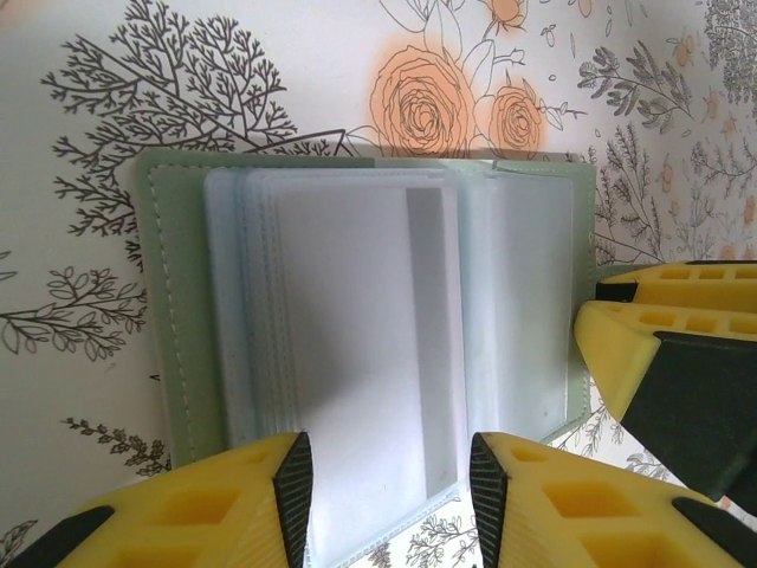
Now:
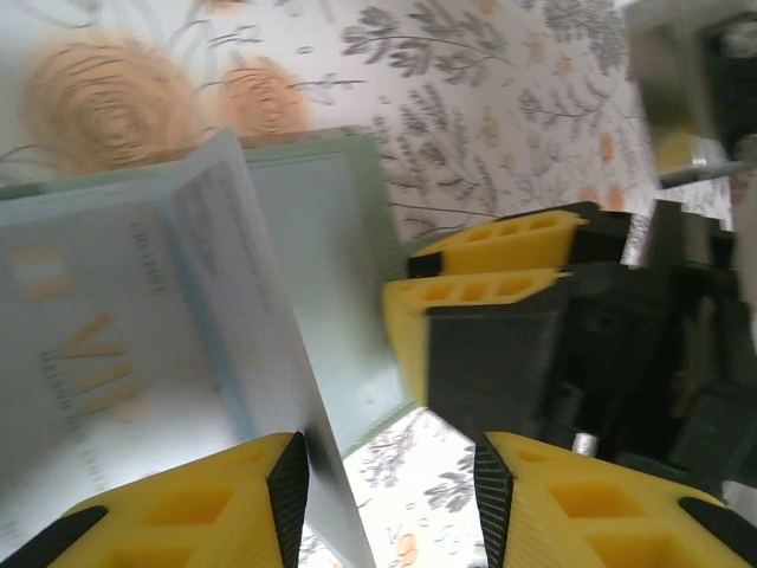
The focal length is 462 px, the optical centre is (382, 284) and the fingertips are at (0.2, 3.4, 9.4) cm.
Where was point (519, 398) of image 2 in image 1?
[742, 431]
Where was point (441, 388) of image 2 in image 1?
[648, 408]
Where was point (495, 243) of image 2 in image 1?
[697, 284]
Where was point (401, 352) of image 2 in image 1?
[599, 369]
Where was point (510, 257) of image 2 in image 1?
[716, 299]
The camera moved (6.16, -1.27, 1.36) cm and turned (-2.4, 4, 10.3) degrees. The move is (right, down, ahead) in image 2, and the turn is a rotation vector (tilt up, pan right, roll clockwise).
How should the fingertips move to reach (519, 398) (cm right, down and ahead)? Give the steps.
In image 1: (742, 431)
Lens distortion: small
Corrected for the turn = (742, 431) rotated by (2.4, -4, -10.3) degrees = (707, 344)
Shift in x = 707 − 519 = 188 px
Pixels from centre = 707 − 382 = 325 px
Depth = (focal length × move right − pixels from centre × move ahead) ÷ shift = (462 × 6.16 − 325 × 1.36) ÷ 188 = (2845.92 − 442) ÷ 188 = 2403.92 ÷ 188 = 12.8 cm
Right of the camera = (x − centre x) × depth ÷ focal length = (519 − 382) × 12.8 ÷ 462 = 3.8 cm
Down from the camera = (y − centre y) × depth ÷ focal length = (398 − 284) × 12.8 ÷ 462 = 3.2 cm
From the fingertips = (right, down, depth) − fingertips = (3.8, 3.2, 12.8) − (0.2, 3.4, 9.4) = (3.6, -0.2, 3.4) cm
Between the fingers? no
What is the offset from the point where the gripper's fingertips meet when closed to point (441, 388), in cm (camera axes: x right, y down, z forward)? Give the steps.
In image 1: (648, 408)
Lens distortion: small
Corrected for the turn = (648, 408) rotated by (2.4, -4, -10.3) degrees = (620, 339)
Shift in x = 620 − 441 = 179 px
Pixels from centre = 620 − 382 = 238 px
Depth = (focal length × move right − pixels from centre × move ahead) ÷ shift = (462 × 6.16 − 238 × 1.36) ÷ 179 = (2845.92 − 323.68) ÷ 179 = 2522.24 ÷ 179 = 14.1 cm
Right of the camera = (x − centre x) × depth ÷ focal length = (441 − 382) × 14.1 ÷ 462 = 1.8 cm
Down from the camera = (y − centre y) × depth ÷ focal length = (388 − 284) × 14.1 ÷ 462 = 3.2 cm
From the fingertips = (right, down, depth) − fingertips = (1.8, 3.2, 14.1) − (0.2, 3.4, 9.4) = (1.6, -0.2, 4.7) cm
Between the fingers? no
